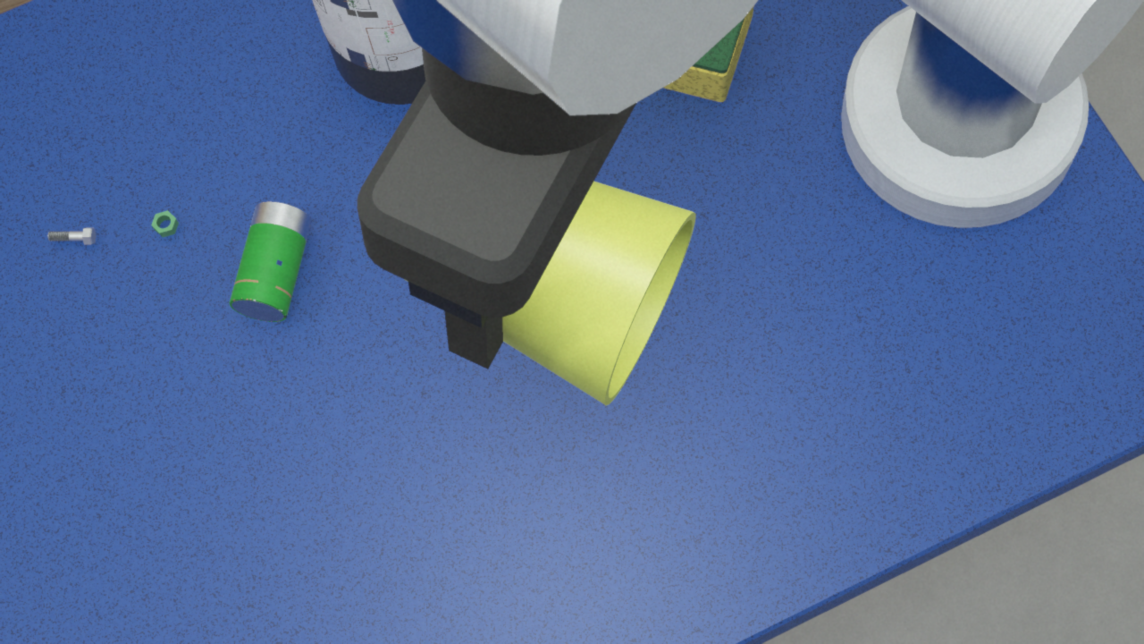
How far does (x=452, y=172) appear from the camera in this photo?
0.49 m

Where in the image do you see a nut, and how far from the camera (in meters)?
[162,218], 1.003 meters

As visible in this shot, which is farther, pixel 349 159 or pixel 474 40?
pixel 349 159

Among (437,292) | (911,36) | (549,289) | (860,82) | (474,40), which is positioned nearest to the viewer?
(474,40)

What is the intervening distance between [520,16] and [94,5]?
2.550 feet

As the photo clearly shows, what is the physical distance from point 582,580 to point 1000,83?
1.117 ft

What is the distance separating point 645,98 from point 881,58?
0.14 meters

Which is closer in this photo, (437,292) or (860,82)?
(437,292)

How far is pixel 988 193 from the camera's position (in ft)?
3.10

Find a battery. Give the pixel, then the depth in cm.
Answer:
(270,262), 95.7 cm

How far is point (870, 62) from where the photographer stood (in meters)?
0.98

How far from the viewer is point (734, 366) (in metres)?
0.95

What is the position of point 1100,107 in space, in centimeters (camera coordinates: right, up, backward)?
(52.1, 21.1, -168.1)

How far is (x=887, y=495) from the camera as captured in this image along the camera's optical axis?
92.2 cm

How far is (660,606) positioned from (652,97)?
1.006 feet

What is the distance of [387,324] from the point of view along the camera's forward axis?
97.4 cm

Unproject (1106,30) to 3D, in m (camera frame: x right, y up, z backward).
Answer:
(0.262, 0.143, -0.835)

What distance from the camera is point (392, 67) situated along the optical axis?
3.231 ft

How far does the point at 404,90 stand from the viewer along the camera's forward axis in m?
1.01
